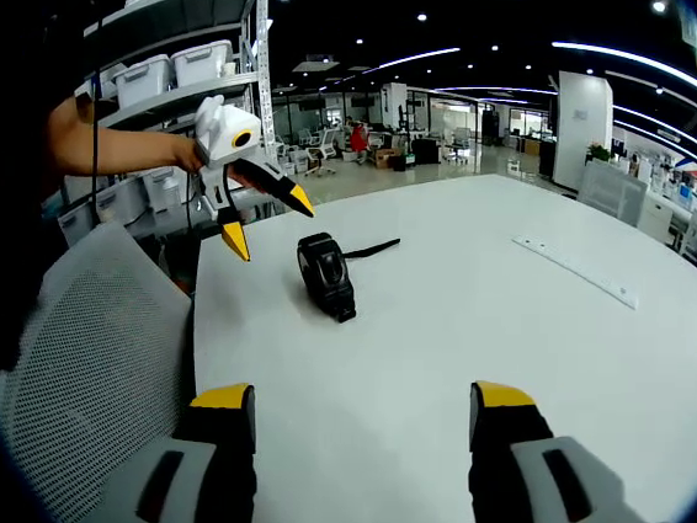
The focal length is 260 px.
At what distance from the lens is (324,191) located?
363.1cm

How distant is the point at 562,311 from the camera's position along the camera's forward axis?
263 millimetres

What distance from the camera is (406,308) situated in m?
0.32

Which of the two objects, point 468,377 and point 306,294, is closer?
point 468,377

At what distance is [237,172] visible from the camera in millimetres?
324

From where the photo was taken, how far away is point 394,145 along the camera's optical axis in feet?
15.84

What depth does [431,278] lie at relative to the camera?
1.206 ft

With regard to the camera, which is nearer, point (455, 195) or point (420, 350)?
point (420, 350)

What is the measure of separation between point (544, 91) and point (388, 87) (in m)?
3.76

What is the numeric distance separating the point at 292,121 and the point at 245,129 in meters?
6.14

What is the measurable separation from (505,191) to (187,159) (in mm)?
904

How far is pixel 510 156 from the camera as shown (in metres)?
4.69

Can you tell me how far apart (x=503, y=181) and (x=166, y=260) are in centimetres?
190.9

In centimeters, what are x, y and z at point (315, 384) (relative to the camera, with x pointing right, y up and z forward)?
(-3.3, -12.0, 23.3)

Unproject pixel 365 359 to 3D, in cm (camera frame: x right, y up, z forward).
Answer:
(1.6, -10.1, 25.4)

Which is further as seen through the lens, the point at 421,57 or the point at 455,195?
the point at 421,57

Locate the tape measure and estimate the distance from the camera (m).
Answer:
(325, 275), 0.299 m

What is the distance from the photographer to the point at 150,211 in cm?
114.0
